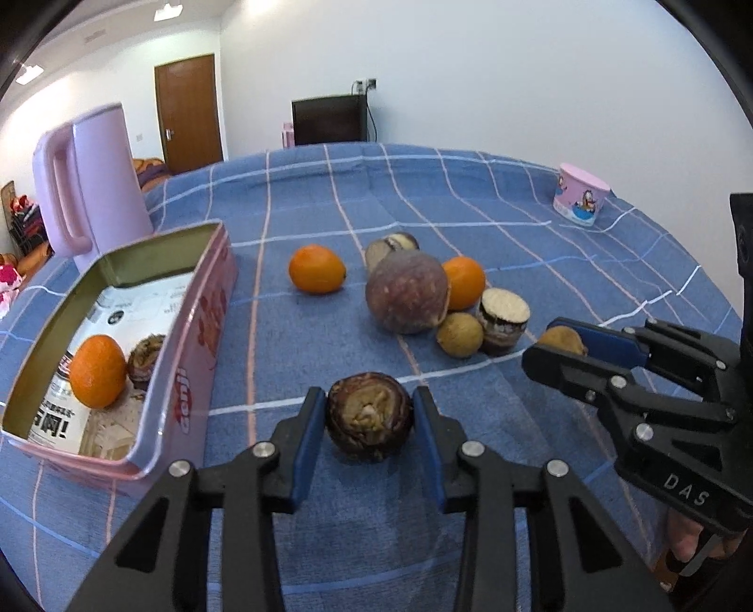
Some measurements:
> If someone denied that the pink cup at (579, 196) is farther from the camera than the dark wrinkled fruit at (370, 411), would they be right or wrong?
wrong
> With a depth crop keeping only points farther than some threshold, which of the dark brown fruit at (409, 287) or the pink cup at (579, 196) could be kept while the other is removed?
the pink cup
> If columns are counted from the image's right edge, is the dark brown fruit at (409, 287)'s column number minus the pink cup at (579, 196)'s positive or negative?
positive
> Suppose the dark brown fruit at (409, 287) got nudged directly toward the pink cup at (579, 196). Would it move to the left or right in the image?
right
